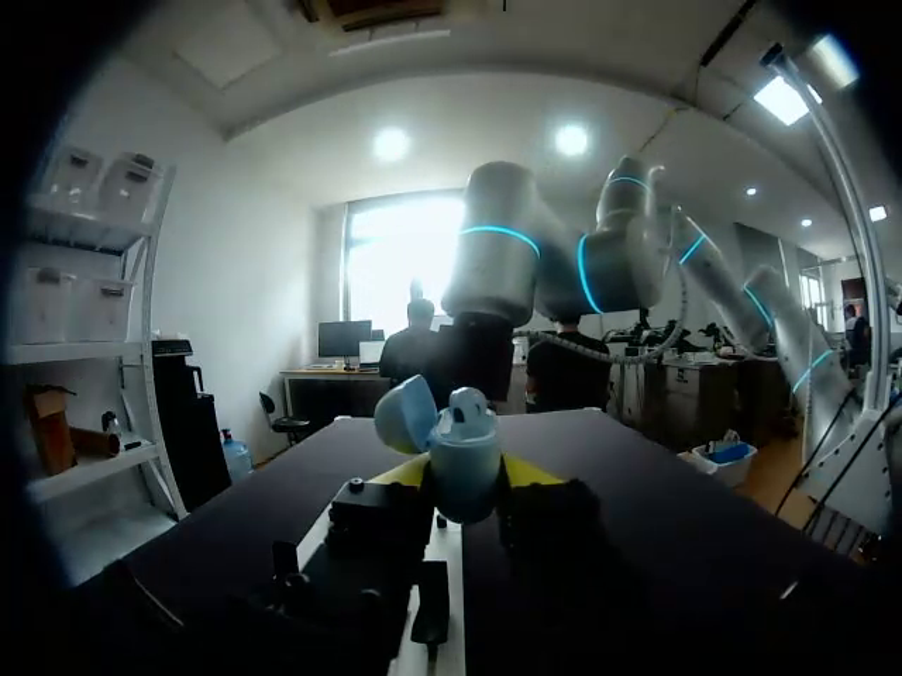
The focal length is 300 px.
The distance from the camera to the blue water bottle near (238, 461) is 1240 mm.
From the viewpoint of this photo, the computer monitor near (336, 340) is 2521 mm away.
